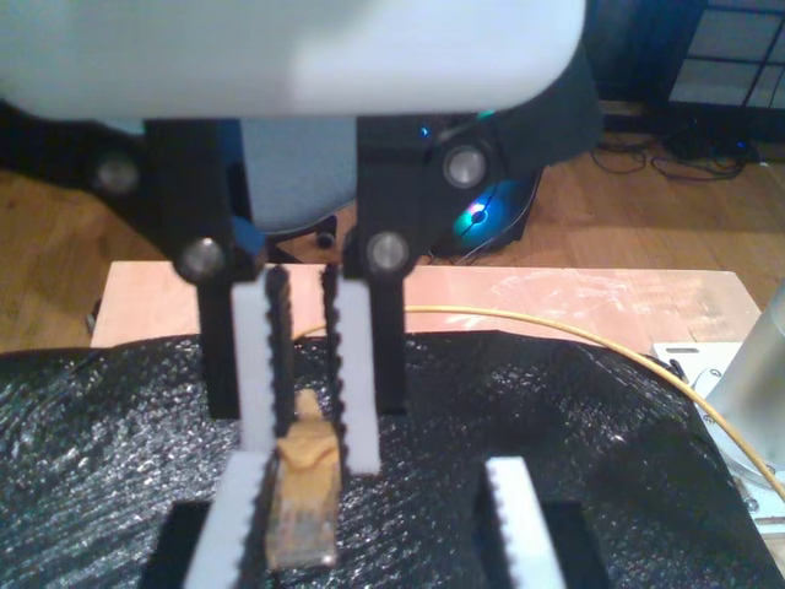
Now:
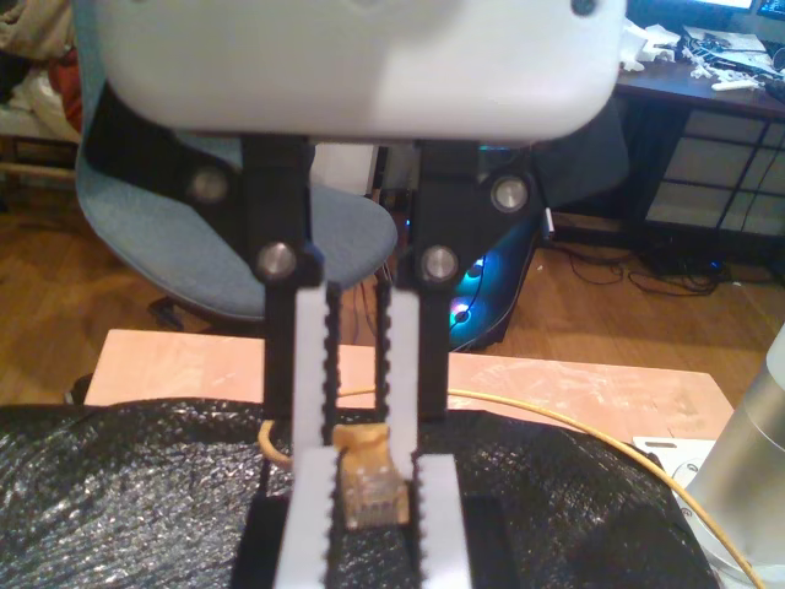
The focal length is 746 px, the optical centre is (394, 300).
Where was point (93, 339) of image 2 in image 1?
[110, 259]
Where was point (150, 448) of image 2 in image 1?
[155, 390]
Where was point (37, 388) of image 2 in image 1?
[59, 311]
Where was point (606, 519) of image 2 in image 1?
[625, 437]
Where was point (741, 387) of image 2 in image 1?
[767, 272]
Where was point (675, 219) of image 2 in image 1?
[699, 98]
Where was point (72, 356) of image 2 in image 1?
[91, 277]
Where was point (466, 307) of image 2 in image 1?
[482, 206]
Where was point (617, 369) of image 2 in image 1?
[637, 274]
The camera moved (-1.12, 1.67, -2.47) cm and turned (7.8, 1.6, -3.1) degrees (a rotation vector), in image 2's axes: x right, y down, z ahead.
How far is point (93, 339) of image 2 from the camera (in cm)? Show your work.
Same point in image 1: (110, 259)
Lens distortion: small
With the camera's turn undone = (110, 259) rotated by (-7.8, -1.6, 3.1) degrees = (86, 345)
Shift in x = 86 - 93 = -7 px, too small to triangulate
Depth ≈ 183.3 cm
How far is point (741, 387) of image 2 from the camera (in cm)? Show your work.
Same point in image 1: (767, 272)
Lens distortion: small
With the camera's turn undone = (767, 272) rotated by (-7.8, -1.6, 3.1) degrees = (742, 393)
Shift in y = 393 - 387 = 6 px, too small to triangulate
Depth ≈ 216.2 cm
